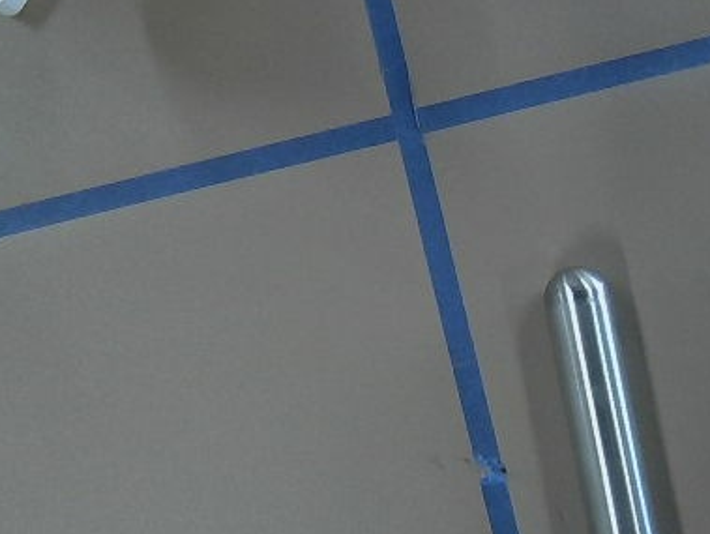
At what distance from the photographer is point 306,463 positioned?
0.336 meters

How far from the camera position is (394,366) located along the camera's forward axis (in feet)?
1.092

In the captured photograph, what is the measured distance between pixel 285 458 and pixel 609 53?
197 millimetres

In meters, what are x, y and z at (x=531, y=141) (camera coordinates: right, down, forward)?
(0.067, -0.048, 0.329)

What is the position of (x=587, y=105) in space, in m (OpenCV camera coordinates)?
(0.088, -0.061, 0.328)

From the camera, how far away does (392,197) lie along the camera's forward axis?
1.094 ft

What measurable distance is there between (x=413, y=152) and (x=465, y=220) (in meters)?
0.032

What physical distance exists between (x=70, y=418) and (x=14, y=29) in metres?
0.150

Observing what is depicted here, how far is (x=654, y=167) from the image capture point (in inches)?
12.80

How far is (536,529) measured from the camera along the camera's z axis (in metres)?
0.328

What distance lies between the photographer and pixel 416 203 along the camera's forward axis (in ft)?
1.092

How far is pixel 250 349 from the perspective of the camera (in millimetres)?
338

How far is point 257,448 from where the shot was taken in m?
0.337

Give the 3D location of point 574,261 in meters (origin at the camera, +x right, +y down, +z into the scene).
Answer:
(0.083, -0.002, 0.328)

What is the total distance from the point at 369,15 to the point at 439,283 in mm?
104

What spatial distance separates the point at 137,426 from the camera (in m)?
0.341

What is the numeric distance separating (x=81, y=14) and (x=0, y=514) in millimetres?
195

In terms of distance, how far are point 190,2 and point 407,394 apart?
17.0 centimetres
